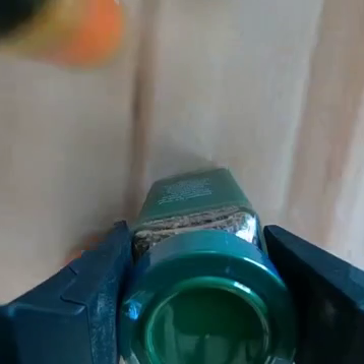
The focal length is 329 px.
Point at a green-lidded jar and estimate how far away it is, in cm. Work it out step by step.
Location: (206, 302)
Opposite edges: (132, 266), (272, 266)
Span in pixels = 272 - 132 = 140 px
True span ≈ 3.3 cm
Depth = focal length × true span / span in pixels = 329 × 3.3 / 140 = 7.8 cm
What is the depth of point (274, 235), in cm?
9.4
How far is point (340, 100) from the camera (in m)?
0.17
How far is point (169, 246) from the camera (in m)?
0.08
